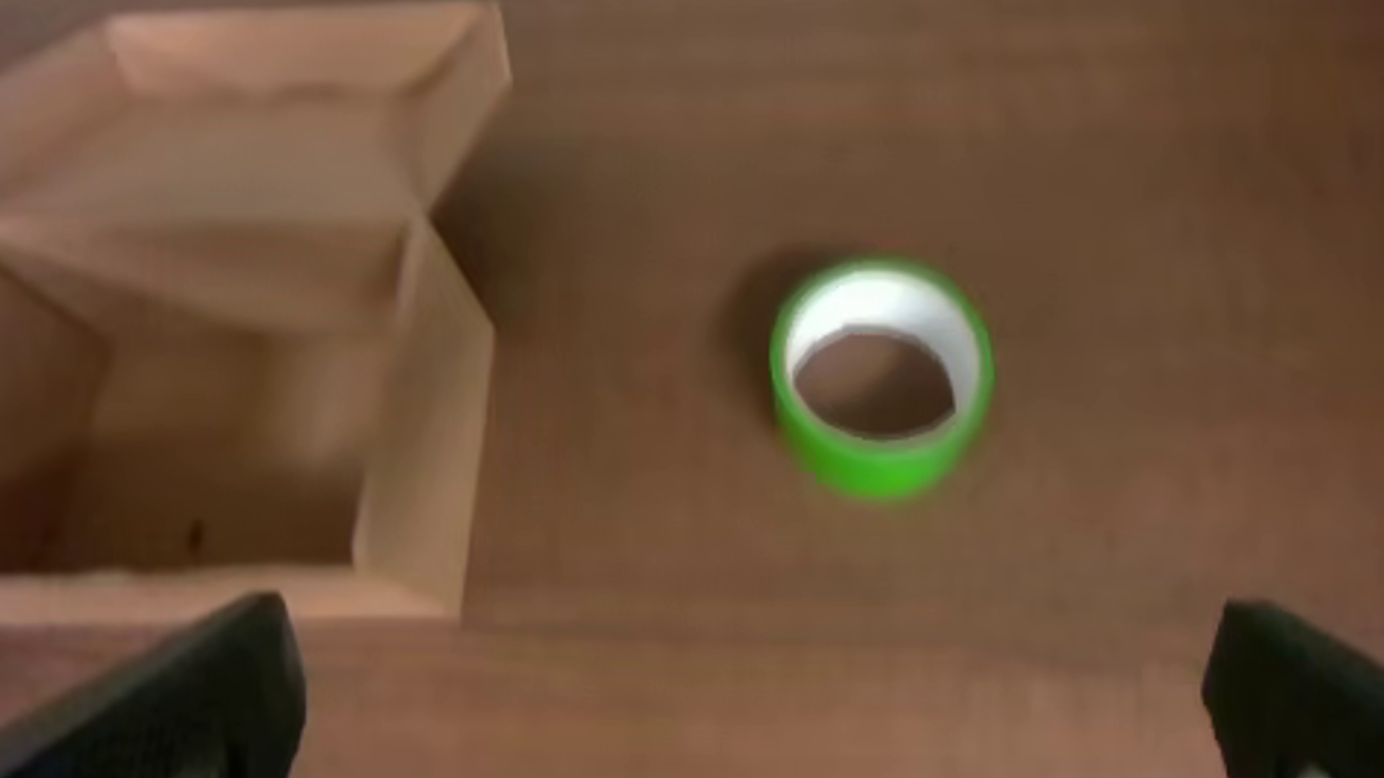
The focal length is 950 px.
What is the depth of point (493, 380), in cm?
44.1
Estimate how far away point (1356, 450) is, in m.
0.414
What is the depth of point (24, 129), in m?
0.405
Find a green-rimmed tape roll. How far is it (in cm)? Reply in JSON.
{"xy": [881, 295], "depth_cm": 41.6}
